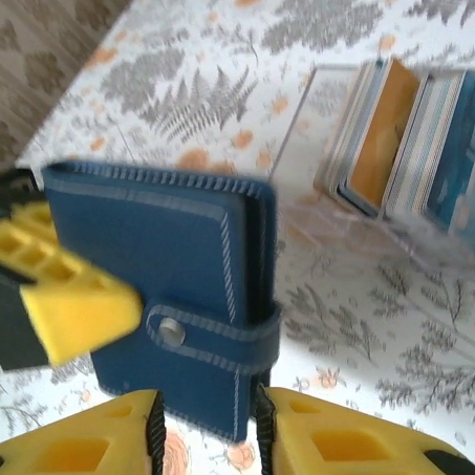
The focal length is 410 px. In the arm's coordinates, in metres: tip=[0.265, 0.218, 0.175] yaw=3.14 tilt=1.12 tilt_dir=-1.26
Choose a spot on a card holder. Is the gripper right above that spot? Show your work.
Card holder: at (151, 263)
Where the gripper would land: (376, 467)
Gap right in the picture ~ -0.023 m
Gap up in the picture ~ 0.048 m
Picture right, in the arm's axes = (cos(yaw), sin(yaw)) = (cos(3.14), sin(3.14)) = (-1.000, 0.002)
Picture up, in the arm's axes = (-sin(yaw), cos(yaw)) = (-0.002, -1.000)
Move = gap right * picture right + gap up * picture up = -0.023 * (-1.000, 0.002) + 0.048 * (-0.002, -1.000) = (0.023, -0.048) m
Target = tip + move = (0.265, 0.218) + (0.023, -0.048) = (0.288, 0.170) m
Distance to move = sqrt(0.023**2 + (-0.048)**2) = 0.053 m
Lined up (within 0.02 m)? 0.053 >= 0.02, so no
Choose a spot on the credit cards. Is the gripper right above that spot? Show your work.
Credit cards: at (412, 137)
Where the gripper would land: (376, 467)
Gap right in the picture ~ 0.067 m
Gap up in the picture ~ 0.144 m
Picture right, in the arm's axes = (cos(yaw), sin(yaw)) = (cos(3.14), sin(3.14)) = (-1.000, 0.002)
Picture up, in the arm's axes = (-sin(yaw), cos(yaw)) = (-0.002, -1.000)
Move = gap right * picture right + gap up * picture up = 0.067 * (-1.000, 0.002) + 0.144 * (-0.002, -1.000) = (-0.067, -0.144) m
Target = tip + move = (0.265, 0.218) + (-0.067, -0.144) = (0.198, 0.074) m
Distance to move = sqrt((-0.067)**2 + (-0.144)**2) = 0.159 m
Lined up (within 0.02 m)? 0.159 >= 0.02, so no
